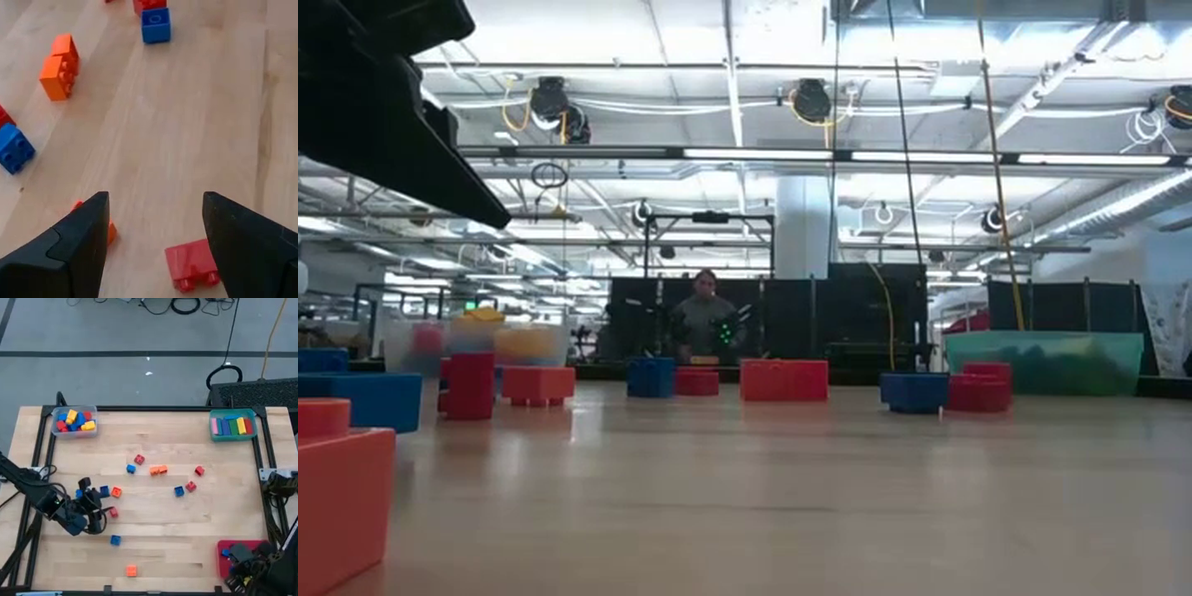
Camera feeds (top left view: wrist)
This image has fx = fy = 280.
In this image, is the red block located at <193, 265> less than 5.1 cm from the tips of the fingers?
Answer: no
